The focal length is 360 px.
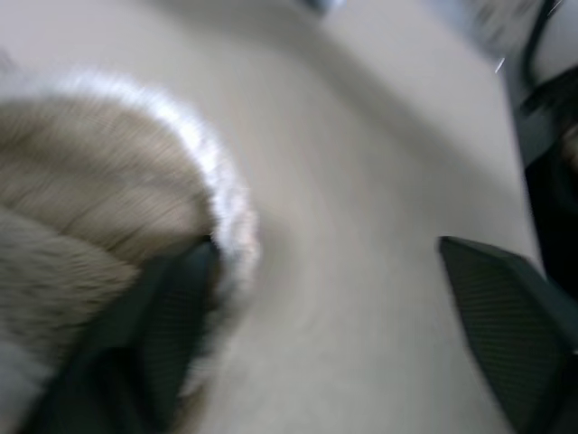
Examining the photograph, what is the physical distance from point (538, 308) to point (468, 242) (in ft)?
0.10

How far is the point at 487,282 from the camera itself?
0.08m

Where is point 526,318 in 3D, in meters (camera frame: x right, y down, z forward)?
(0.045, 0.019, 0.066)

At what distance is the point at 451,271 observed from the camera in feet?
0.32

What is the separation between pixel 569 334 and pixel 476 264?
2.7 cm

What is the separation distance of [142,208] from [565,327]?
98 mm

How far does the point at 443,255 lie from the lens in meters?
0.10

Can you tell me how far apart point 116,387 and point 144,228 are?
4.9cm

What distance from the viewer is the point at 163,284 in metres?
0.07

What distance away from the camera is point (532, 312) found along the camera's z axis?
65mm

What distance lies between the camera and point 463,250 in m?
0.09

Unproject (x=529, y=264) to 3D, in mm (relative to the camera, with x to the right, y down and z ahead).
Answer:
(50, 10, 73)

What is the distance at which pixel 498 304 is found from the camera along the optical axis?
0.244 ft

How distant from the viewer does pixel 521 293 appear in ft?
0.22

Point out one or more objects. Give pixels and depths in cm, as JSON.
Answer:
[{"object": "towel", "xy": [89, 200], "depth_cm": 9.3}]
